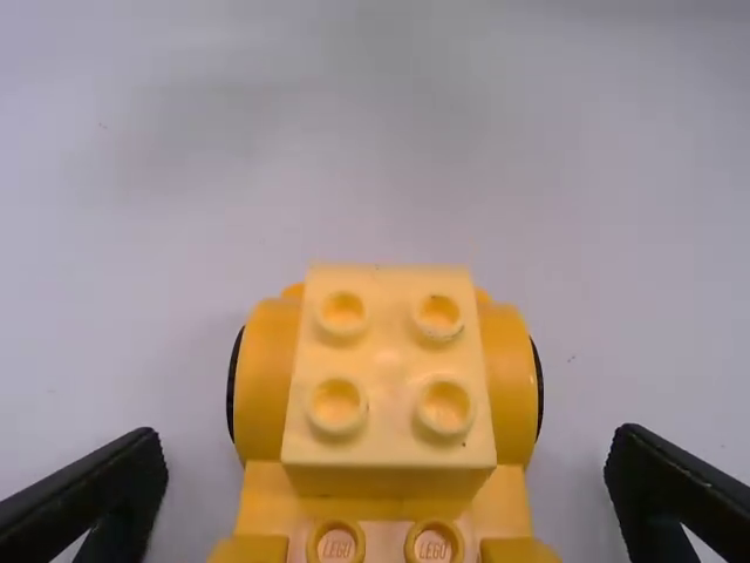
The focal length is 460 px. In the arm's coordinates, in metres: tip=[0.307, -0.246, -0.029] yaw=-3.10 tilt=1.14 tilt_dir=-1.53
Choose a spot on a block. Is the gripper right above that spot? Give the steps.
Block: at (389, 416)
Spot straight below the gripper: (387, 452)
Error right in the image ≈ 0.001 m
Error up in the image ≈ -0.004 m
Image right, in the arm's axes = (cos(yaw), sin(yaw)) = (cos(-3.10), sin(-3.10)) = (-0.999, -0.042)
Image up, in the arm's axes = (-sin(yaw), cos(yaw)) = (0.042, -0.999)
Move = error right * image right + error up * image up = 0.001 * (-0.999, -0.042) + (-0.004) * (0.042, -0.999) = (-0.001, 0.004) m
Target = tip + move = (0.307, -0.246) + (-0.001, 0.004) = (0.306, -0.242) m
Distance to move = sqrt((-0.001)^2 + 0.004^2) = 0.004 m
Lined up (within 0.02 m)? 0.004 < 0.02, so yes
